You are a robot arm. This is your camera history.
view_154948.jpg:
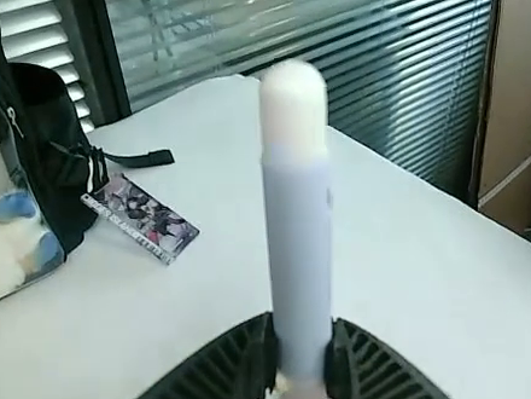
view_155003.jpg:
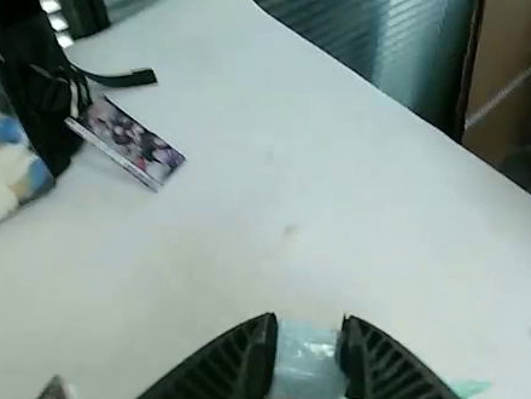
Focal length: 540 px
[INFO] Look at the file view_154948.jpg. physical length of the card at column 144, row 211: 3.7in
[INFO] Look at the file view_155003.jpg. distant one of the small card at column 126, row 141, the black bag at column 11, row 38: the small card
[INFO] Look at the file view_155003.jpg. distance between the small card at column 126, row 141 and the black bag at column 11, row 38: 4.9in
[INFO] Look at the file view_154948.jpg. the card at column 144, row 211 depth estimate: 20.4in
